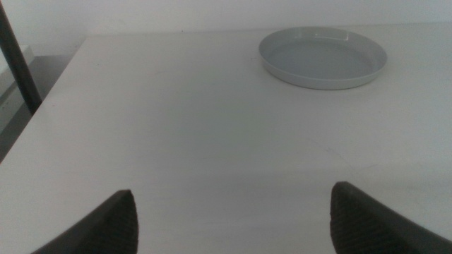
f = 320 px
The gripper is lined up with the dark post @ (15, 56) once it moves 24.6 centimetres to the left and 1.6 centimetres up.
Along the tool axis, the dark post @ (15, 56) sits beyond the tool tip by 27.4 centimetres.
